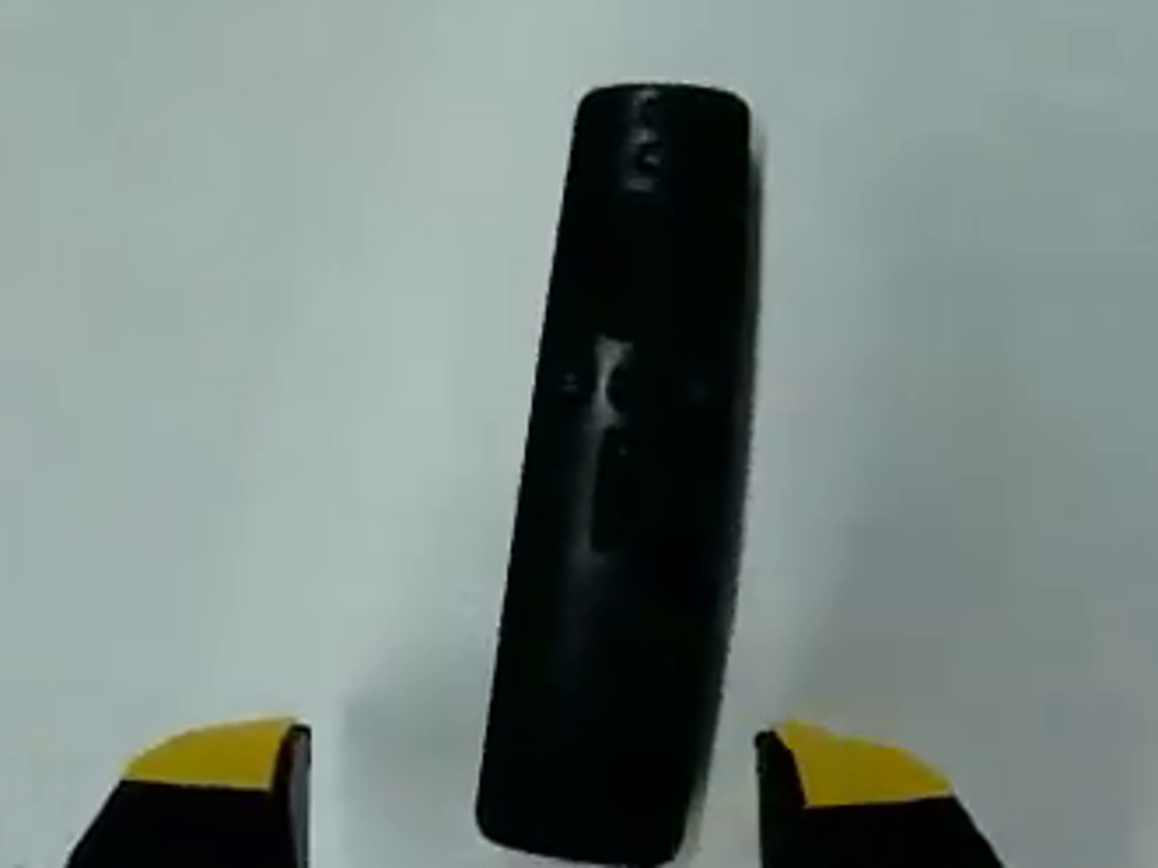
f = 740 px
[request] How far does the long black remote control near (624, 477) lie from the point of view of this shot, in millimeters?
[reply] 130 millimeters.
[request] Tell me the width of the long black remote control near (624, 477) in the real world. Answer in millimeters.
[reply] 41 millimeters.
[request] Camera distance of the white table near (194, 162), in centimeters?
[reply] 18.1 centimeters.
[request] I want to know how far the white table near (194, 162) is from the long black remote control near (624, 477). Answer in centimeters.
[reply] 14.2 centimeters.
